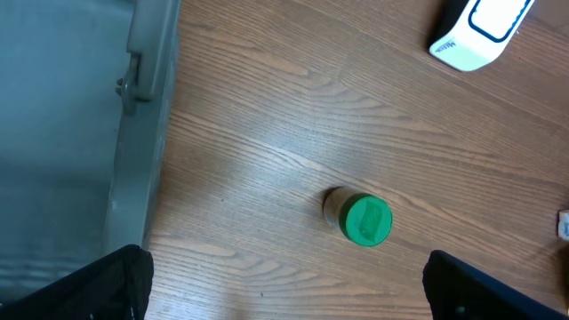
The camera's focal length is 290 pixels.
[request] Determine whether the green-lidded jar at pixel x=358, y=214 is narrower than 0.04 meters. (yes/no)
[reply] No.
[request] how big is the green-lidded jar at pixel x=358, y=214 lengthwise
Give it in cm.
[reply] 10.0 centimeters.
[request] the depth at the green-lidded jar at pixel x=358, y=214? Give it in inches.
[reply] 14.2 inches.
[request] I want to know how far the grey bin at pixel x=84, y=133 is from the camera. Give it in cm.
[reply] 35.9 centimeters.
